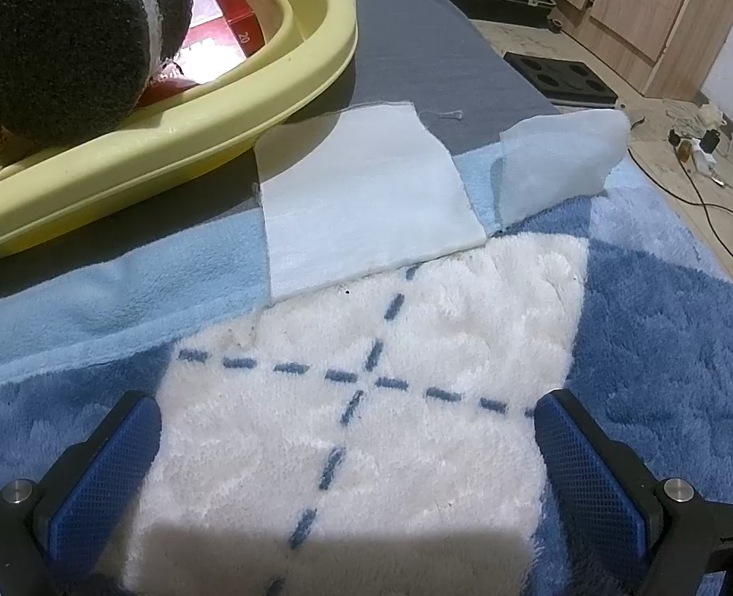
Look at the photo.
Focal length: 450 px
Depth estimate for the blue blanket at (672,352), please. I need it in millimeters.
131
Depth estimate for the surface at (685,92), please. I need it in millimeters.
1379
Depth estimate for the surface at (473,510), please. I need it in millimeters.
102
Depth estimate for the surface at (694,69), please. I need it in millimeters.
1290
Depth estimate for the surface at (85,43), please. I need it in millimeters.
99
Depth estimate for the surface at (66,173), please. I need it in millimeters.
109
